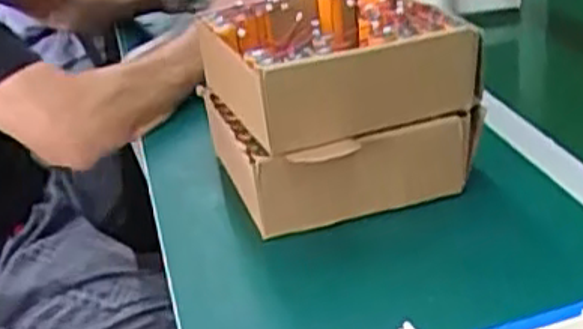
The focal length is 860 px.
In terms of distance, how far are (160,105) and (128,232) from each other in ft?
1.512

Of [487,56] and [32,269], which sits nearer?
[32,269]

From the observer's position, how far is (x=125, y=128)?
942 mm

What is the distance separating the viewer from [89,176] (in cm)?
123.3

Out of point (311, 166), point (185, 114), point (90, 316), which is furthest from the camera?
point (90, 316)

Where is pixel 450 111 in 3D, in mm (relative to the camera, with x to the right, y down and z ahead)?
(142, -47, 763)

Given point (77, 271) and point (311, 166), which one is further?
point (77, 271)

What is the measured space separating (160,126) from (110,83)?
7.8cm

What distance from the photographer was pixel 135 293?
1078 mm

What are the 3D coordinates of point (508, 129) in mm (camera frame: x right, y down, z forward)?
(196, -31, 764)

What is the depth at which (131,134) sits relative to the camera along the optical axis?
3.114 ft

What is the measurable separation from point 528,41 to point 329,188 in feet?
4.473

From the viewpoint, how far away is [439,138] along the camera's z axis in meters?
0.751

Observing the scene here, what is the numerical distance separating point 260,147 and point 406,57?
148mm

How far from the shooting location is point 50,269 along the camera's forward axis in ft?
3.578

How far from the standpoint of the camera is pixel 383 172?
29.13 inches

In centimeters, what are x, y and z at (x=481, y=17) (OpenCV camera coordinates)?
(32.1, -24.9, 144.0)

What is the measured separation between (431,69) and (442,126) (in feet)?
0.167

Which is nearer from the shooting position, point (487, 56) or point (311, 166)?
point (311, 166)

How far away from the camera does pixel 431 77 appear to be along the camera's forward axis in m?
0.748

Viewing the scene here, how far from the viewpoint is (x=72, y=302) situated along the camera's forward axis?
3.521 feet

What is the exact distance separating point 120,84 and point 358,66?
34.6 centimetres

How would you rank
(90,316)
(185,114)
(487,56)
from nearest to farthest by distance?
(185,114)
(90,316)
(487,56)
